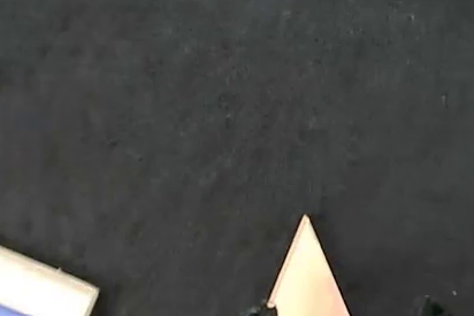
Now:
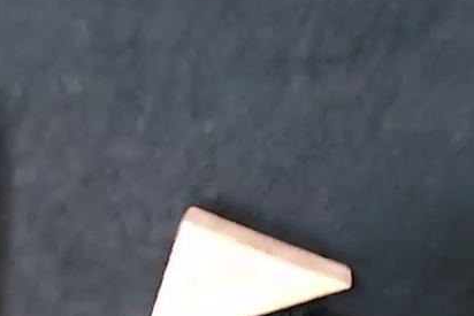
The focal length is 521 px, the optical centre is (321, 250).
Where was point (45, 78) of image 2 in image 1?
[165, 273]
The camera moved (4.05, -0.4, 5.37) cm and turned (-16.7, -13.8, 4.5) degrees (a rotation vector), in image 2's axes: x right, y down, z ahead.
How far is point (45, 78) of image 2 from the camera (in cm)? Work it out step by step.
Same point in image 1: (165, 273)
Lens distortion: small
With the camera's turn undone = (165, 273) rotated by (16.7, 13.8, -4.5) degrees = (289, 127)
Disparity in x = 289 − 45 = 244 px
Pixels from centre = 289 − 321 = -32 px
Depth = (focal length × move right − pixels from centre × move ahead) / disparity = (521 × 4.05 − (-32) × 5.37) / 244 = (2110.05 − (-171.84)) / 244 = 2281.89 / 244 = 9.4 cm
